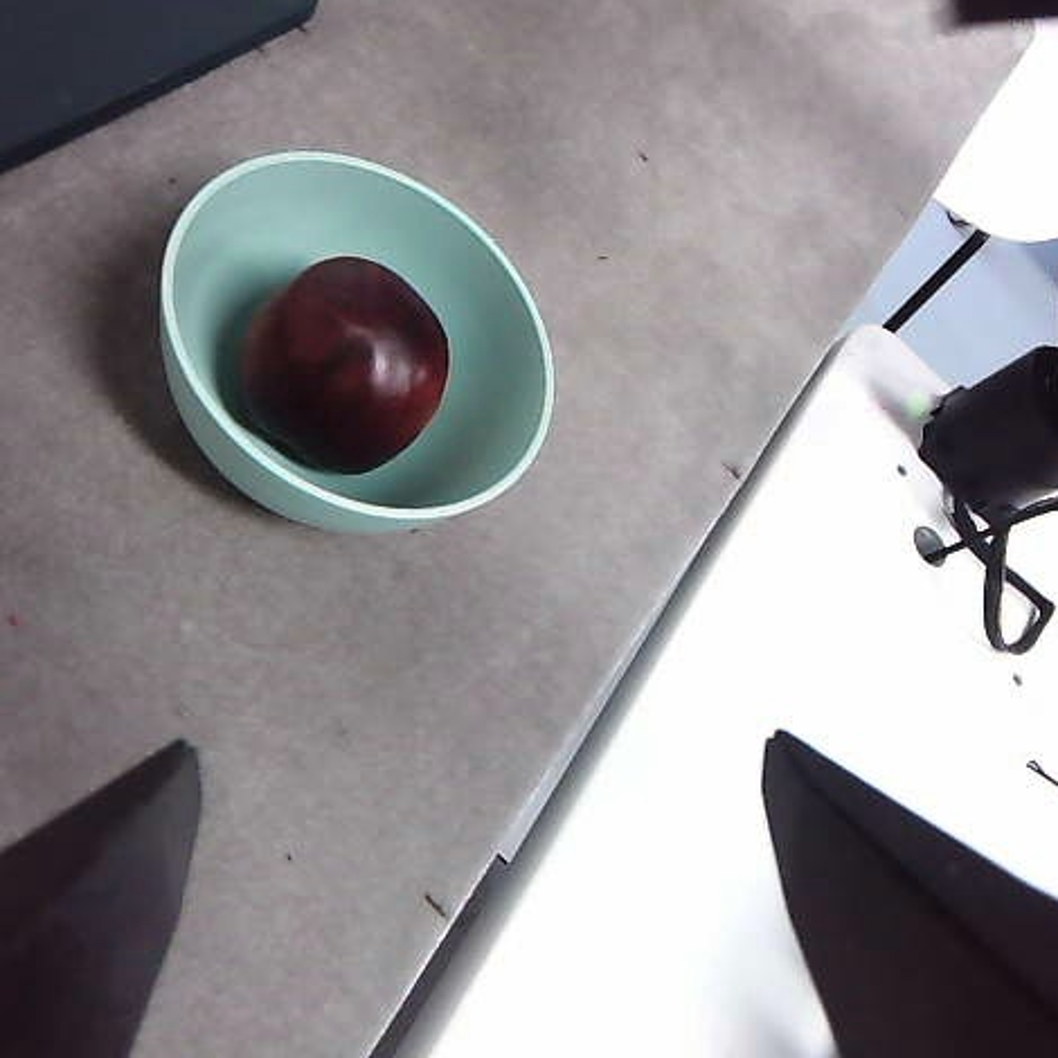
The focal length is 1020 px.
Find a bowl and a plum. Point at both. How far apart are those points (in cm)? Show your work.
Bowl: pixel (232, 248), depth ≈ 31.4 cm
Plum: pixel (347, 359), depth ≈ 28.7 cm
Difference in the image plane ≈ 5.4 cm
Depth difference = 31.4 − 28.7 = 2.7 cm
Straight-line distance = √(difference in the image plane² + depth difference²) = √(5.4² + 2.7²) = 6.0 cm
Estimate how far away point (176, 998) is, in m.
0.256
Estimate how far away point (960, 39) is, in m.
0.692
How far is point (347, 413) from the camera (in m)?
0.293
